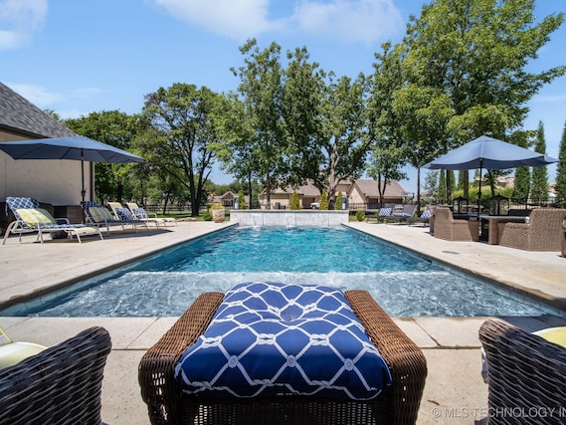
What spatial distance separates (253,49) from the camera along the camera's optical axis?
2378cm

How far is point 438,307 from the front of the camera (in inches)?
166

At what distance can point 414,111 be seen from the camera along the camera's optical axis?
55.3ft

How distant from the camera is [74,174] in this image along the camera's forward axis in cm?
1485

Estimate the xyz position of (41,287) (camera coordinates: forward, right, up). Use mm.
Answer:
(4163, -3168, -980)

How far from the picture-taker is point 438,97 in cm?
1634

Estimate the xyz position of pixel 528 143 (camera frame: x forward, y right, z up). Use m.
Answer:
(16.45, 13.47, 3.76)

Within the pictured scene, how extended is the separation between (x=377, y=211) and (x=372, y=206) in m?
27.8

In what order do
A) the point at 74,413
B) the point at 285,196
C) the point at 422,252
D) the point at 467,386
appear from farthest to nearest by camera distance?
the point at 285,196 > the point at 422,252 > the point at 467,386 > the point at 74,413

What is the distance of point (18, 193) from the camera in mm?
12099

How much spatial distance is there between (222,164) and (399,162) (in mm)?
14676

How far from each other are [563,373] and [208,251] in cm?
869

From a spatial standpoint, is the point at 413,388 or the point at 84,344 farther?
the point at 413,388

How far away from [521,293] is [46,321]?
5.57 meters

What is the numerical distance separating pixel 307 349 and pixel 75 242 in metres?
9.34

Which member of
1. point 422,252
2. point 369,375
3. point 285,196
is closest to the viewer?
point 369,375

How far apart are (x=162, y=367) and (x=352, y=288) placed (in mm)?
4093

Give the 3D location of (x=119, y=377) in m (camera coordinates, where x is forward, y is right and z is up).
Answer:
(2.15, -1.11, -1.13)

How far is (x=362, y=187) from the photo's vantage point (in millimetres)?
54724

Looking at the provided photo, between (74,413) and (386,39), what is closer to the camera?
(74,413)

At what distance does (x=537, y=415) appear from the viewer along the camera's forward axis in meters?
0.96

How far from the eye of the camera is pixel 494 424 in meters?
1.22

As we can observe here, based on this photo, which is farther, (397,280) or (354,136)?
(354,136)
